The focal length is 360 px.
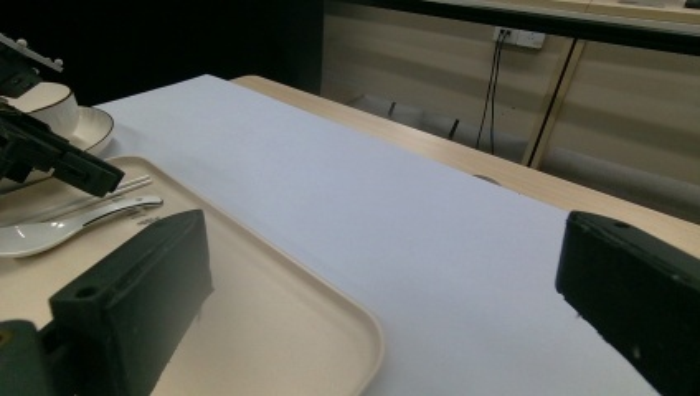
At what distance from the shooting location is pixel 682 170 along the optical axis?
1233mm

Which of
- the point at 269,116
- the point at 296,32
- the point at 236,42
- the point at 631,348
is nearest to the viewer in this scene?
the point at 631,348

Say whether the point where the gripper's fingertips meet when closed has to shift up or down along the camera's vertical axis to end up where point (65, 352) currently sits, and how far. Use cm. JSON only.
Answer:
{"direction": "down", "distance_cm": 1.7}

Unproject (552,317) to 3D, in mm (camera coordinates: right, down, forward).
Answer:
(150, 90, 264)

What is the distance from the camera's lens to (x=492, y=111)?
1.490 m

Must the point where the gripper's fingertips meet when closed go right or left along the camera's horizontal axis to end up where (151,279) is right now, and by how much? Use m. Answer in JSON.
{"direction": "left", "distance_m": 0.044}

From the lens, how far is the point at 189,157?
1.427ft

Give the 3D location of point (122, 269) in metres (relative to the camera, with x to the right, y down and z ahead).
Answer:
(-0.039, 0.012, 0.061)

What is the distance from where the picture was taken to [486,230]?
0.343 m

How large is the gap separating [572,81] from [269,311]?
4.679ft

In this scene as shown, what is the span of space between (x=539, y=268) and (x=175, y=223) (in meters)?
0.307

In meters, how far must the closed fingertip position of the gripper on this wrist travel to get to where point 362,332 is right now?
0.158

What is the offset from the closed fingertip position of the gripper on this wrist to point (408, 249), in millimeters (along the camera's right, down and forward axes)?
(43, 40, 205)

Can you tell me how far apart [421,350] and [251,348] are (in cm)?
11.3

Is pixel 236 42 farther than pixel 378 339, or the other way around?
pixel 236 42

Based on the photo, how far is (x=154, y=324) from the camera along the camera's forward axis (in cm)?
6.5

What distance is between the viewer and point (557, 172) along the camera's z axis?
4.873 ft

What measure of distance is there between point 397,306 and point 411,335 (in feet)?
0.085

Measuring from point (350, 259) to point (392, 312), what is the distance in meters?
0.061

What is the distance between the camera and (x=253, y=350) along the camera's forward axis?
23.4cm

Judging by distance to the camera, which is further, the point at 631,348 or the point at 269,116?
the point at 269,116

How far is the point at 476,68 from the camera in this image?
1439mm

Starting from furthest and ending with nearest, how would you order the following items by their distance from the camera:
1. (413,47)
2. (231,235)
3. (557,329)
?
(413,47), (231,235), (557,329)

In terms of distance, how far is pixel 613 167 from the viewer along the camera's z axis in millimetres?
1352

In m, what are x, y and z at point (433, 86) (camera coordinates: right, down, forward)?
(0.369, -0.488, 1.584)

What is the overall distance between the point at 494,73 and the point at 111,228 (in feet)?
4.720

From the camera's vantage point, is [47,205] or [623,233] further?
[47,205]
